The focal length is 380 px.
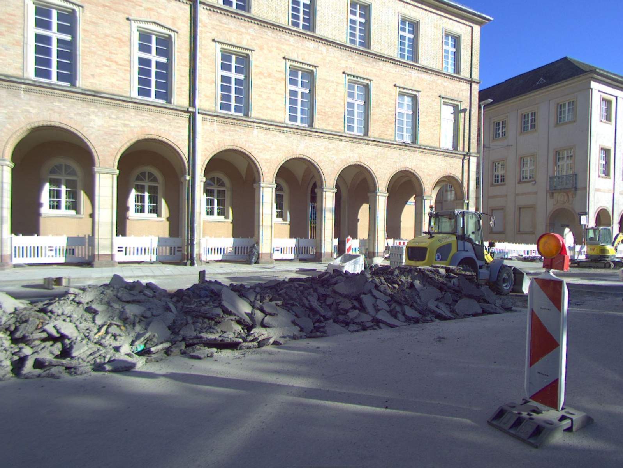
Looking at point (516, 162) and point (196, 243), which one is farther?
point (516, 162)

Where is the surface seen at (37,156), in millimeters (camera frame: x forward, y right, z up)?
(15680, -10824, 2963)

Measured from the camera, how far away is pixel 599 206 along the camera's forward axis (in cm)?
2912

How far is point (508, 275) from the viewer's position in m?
11.4

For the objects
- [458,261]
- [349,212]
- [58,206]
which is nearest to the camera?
[458,261]

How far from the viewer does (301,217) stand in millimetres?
21049

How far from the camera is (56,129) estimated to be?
15.5 m

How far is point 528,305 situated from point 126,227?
56.6 ft

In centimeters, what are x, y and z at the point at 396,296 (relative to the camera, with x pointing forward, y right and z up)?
(747, 169, -119)

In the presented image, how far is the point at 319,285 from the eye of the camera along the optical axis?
7437 millimetres

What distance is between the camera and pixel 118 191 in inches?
671

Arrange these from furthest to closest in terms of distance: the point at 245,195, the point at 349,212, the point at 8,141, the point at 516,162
the point at 516,162, the point at 349,212, the point at 245,195, the point at 8,141

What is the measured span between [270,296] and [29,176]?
557 inches

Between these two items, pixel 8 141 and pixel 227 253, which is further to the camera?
pixel 227 253

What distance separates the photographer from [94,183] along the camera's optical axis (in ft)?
45.6

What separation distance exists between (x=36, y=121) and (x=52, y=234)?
12.1 ft

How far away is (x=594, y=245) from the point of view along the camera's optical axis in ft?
73.6

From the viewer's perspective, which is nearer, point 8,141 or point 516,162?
point 8,141

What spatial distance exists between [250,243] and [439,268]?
32.3 feet

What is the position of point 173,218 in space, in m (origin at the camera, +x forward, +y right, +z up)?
(18.10, -6.38, 0.69)

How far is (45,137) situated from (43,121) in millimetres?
2957

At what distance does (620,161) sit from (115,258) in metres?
36.6

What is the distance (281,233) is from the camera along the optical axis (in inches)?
810
